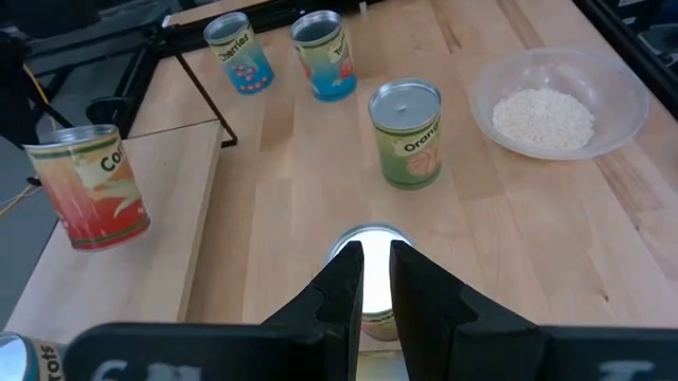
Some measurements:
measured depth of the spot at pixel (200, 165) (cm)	41.3
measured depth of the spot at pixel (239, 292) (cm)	35.6
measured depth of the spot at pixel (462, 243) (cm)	33.2
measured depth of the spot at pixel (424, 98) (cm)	32.0
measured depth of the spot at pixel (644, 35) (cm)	43.1
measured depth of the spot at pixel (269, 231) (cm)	39.1
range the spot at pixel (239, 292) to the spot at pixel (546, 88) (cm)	41.4
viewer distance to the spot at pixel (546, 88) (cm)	39.7
